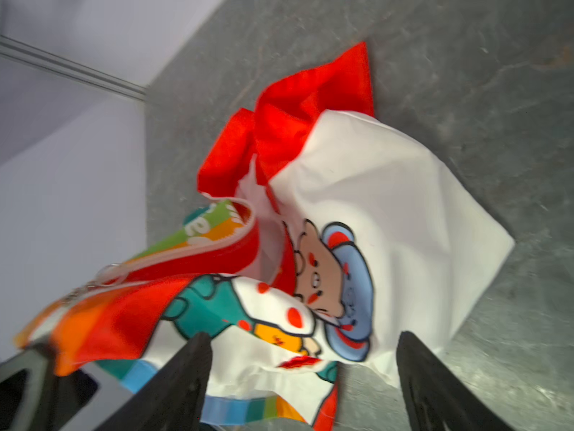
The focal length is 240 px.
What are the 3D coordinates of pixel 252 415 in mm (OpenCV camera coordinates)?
(-37, 209, 282)

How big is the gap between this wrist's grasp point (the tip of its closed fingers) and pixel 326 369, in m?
0.211

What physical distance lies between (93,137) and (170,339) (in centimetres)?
70.7

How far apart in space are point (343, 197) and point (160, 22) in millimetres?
595

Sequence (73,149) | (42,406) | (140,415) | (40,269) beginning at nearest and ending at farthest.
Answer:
1. (140,415)
2. (42,406)
3. (40,269)
4. (73,149)

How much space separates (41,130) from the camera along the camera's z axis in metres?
0.607

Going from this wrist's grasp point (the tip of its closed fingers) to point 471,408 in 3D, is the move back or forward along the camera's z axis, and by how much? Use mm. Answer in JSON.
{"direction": "back", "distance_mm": 38}

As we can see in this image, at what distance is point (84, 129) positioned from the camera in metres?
0.663

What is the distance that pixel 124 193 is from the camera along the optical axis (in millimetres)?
712

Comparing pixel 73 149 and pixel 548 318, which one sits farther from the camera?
pixel 73 149

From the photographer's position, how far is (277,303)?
0.158 m

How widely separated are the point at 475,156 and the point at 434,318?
0.420 ft

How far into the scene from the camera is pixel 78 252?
0.630m

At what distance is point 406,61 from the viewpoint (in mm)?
225

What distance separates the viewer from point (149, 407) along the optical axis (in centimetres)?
6.4

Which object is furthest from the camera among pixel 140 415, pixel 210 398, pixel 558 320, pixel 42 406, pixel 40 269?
pixel 40 269

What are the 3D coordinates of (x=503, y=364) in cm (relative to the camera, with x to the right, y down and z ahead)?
(16.8, 10.7, 17.8)

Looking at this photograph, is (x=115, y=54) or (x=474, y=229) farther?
(x=115, y=54)

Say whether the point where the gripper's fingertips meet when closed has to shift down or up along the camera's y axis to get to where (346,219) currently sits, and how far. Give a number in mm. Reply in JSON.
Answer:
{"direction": "up", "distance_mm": 45}

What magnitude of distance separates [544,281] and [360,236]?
0.134m

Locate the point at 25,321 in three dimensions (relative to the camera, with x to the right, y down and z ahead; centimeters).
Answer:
(-54.9, 20.9, 55.9)

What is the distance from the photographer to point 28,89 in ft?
1.958

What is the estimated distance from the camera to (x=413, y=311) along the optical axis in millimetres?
165

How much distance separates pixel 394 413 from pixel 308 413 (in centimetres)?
9.7

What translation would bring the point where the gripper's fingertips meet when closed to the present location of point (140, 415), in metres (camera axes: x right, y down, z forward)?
(-0.041, -0.003, -0.034)

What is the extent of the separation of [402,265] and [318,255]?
76 mm

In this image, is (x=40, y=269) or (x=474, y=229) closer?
(x=474, y=229)
